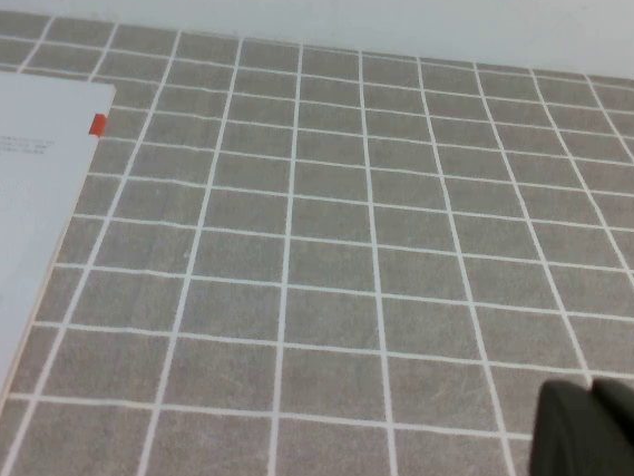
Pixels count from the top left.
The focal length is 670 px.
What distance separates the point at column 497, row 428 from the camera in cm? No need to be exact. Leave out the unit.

29

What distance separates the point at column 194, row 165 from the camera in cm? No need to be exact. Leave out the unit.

41

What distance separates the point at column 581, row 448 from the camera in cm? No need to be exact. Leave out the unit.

9

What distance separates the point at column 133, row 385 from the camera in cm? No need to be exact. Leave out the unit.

28

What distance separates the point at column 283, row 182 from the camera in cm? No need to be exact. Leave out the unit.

41

